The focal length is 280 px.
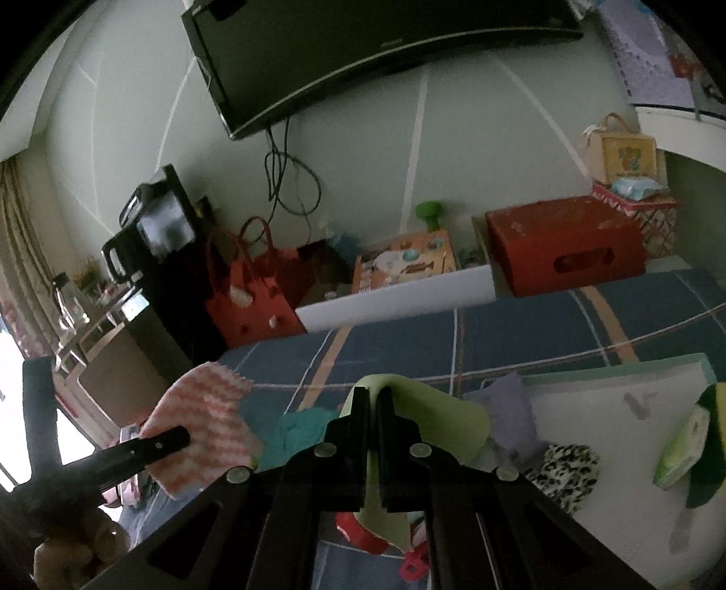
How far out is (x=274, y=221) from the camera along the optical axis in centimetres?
83.1

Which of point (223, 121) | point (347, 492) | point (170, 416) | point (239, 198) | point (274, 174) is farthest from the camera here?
point (239, 198)

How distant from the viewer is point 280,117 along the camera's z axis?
0.577m

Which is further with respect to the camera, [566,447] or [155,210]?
[155,210]

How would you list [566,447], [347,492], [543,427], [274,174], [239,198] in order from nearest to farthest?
[347,492]
[566,447]
[543,427]
[274,174]
[239,198]

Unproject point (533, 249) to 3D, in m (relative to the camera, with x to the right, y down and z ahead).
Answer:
(0.315, -0.091, 0.450)

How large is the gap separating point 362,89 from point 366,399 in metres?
0.751

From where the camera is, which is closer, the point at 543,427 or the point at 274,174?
the point at 543,427

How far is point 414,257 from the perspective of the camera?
1.947ft

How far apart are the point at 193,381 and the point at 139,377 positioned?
0.787m

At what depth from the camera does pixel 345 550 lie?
0.579 feet

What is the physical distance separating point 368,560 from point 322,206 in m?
0.798

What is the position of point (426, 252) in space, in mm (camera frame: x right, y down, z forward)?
(135, -93, 586)

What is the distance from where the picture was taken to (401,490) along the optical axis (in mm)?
60

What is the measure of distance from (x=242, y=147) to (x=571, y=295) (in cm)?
91.1

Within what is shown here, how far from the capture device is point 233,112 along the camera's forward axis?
544 millimetres

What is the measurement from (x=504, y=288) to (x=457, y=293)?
13.7cm

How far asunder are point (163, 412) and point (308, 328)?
0.430 metres

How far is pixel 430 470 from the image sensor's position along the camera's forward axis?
64mm

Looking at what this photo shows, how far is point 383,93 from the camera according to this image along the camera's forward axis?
58.3 centimetres

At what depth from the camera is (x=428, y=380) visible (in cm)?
33.2

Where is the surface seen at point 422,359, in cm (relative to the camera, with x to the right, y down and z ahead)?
(8.2, 8.8, 37.1)

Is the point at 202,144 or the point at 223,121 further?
the point at 202,144
